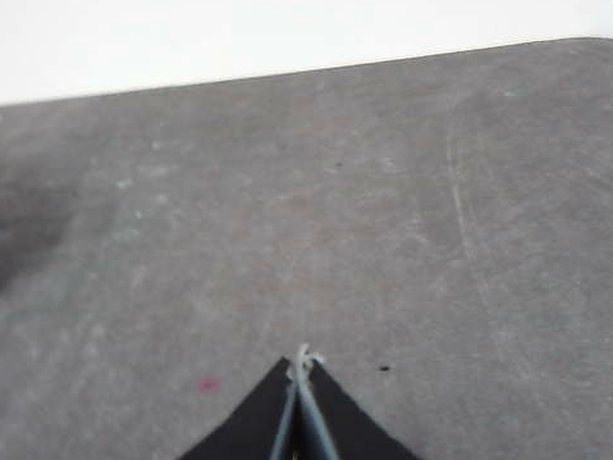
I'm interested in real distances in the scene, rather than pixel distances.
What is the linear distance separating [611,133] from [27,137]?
0.572 metres

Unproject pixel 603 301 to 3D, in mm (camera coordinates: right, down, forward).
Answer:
(163, 40, 318)

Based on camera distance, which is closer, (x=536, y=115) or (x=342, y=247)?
(x=342, y=247)

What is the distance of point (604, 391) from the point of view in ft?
0.869

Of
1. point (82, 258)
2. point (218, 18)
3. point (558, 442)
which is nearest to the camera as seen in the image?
point (558, 442)

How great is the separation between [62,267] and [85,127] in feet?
0.941

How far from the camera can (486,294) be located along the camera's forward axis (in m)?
0.332

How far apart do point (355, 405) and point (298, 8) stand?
0.661 metres

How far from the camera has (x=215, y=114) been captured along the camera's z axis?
63.6 cm

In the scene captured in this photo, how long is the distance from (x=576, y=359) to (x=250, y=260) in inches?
7.96

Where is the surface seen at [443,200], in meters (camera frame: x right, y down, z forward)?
(0.101, -0.022, 0.428)

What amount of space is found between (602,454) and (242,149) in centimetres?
39.6

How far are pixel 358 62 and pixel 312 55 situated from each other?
59 millimetres

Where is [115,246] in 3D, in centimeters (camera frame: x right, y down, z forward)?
(-13.7, 1.2, 41.3)

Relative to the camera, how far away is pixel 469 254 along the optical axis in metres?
0.367

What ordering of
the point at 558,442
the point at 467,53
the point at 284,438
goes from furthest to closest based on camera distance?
the point at 467,53
the point at 558,442
the point at 284,438

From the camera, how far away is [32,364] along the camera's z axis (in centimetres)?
31.5

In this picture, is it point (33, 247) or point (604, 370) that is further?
point (33, 247)

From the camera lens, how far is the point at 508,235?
38.2 cm

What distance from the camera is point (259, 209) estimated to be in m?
0.442

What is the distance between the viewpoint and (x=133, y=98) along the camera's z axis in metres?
0.718

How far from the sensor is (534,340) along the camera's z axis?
0.297m

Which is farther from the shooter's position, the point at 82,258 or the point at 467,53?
the point at 467,53
